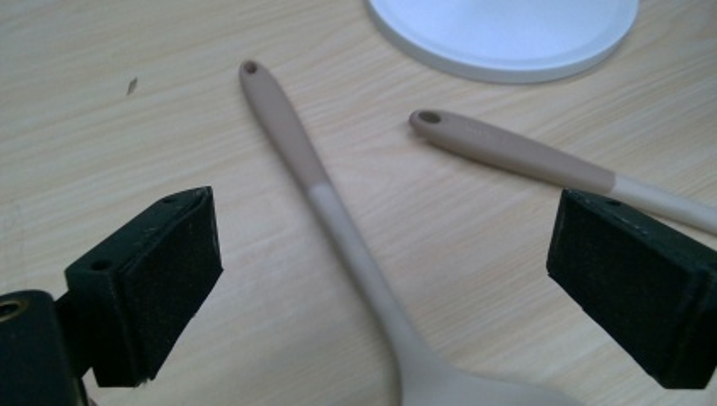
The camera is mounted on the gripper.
1. What depth would a depth sensor at the camera report for the point at (415, 170)?
Options: 41.3 cm | 142.6 cm | 76.7 cm | 22.2 cm
22.2 cm
2. Is the point at (364, 257) nearer than 11 cm to the camera or not?
Options: No | Yes
No
3. depth from camera for the point at (384, 198)
Options: 21.4 cm | 85.0 cm | 169.7 cm | 42.6 cm
21.4 cm
4. Find the distance between the point at (411, 192) and the camera.
Options: 4.9 cm | 21.5 cm | 10.3 cm | 2.3 cm
21.5 cm
5. Now find how far the point at (411, 192) is from the point at (415, 170).
Options: 2.6 cm | 1.5 cm
1.5 cm
6. which one closer to camera, the point at (589, 61) or the point at (169, 246)?
Options: the point at (589, 61) | the point at (169, 246)
the point at (169, 246)
7. The point at (388, 127): more than 32 cm from the lens or not?
Options: No | Yes
No
